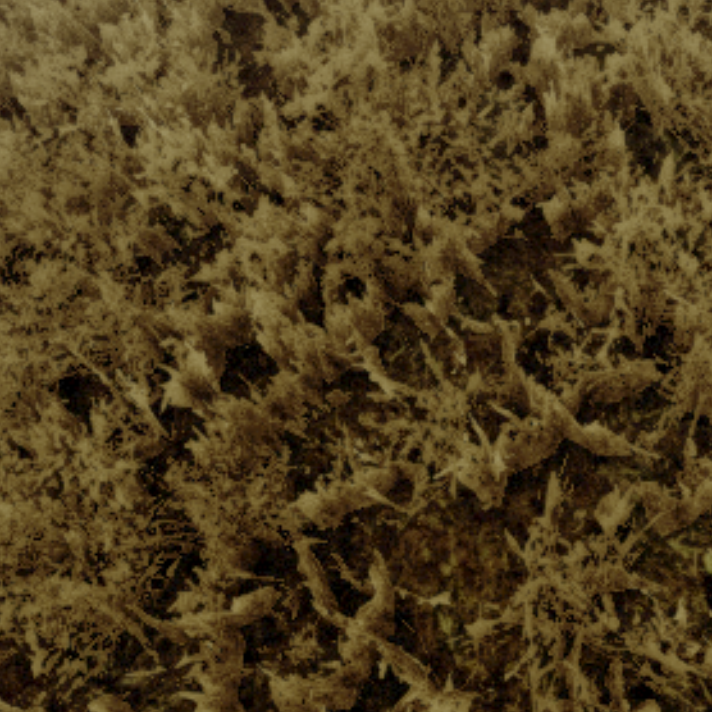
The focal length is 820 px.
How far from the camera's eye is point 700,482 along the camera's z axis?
272 cm

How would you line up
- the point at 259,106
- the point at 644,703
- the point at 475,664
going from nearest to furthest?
the point at 644,703, the point at 475,664, the point at 259,106

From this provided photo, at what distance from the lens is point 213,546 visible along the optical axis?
281cm

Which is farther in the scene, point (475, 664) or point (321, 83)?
point (321, 83)

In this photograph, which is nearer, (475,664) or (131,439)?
(475,664)

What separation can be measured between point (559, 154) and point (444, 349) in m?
0.85

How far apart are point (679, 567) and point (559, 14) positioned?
2213 mm

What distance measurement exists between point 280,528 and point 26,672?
1.12m

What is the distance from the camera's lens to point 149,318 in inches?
131

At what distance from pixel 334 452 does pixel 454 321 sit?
2.31 ft

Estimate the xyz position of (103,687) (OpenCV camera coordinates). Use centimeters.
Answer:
(-93, 118, 310)

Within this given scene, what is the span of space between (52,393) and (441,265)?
172cm

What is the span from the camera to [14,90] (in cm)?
447

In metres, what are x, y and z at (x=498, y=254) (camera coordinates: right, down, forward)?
(0.56, -0.43, 3.39)

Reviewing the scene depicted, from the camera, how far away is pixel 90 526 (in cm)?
301

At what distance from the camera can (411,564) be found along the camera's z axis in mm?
3001

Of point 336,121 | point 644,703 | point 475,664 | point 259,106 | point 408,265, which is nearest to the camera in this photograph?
point 644,703

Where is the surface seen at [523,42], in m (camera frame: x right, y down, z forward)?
(0.78, -1.48, 3.80)

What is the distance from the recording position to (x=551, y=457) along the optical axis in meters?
3.02

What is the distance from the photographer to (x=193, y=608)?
2731mm

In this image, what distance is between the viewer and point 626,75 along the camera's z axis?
3207 millimetres

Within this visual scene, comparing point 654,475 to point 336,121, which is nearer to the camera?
point 654,475

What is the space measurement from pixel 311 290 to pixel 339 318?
0.32 metres
